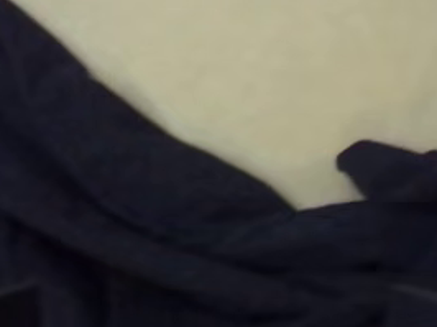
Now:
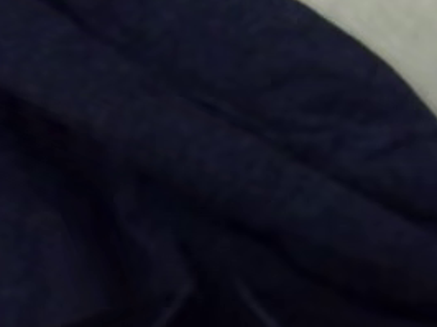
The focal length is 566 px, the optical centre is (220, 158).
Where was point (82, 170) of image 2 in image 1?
[84, 256]
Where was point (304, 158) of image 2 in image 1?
[202, 233]
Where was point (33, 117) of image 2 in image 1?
[54, 230]
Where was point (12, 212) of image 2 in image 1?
[47, 283]
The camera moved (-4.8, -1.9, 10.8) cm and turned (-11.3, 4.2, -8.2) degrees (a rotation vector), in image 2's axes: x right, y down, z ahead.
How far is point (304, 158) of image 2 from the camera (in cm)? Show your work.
Same point in image 1: (202, 233)
Lens distortion: small
With the camera's turn undone = (202, 233) rotated by (11.3, -4.2, 8.2) degrees = (158, 115)
Disparity in x = 158 - 304 = -146 px
Pixels from centre = 158 - 220 = -62 px
Depth = (focal length * move right - pixels from centre * move ahead) / disparity = (566 * (-4.8) - (-62) * 10.8) / (-146) = (-2716.8 - (-669.6)) / (-146) = -2047.2 / (-146) = 14.0 cm
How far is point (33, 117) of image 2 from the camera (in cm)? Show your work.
Same point in image 1: (54, 230)
Lens distortion: too large to triangulate
Depth: about 15.2 cm
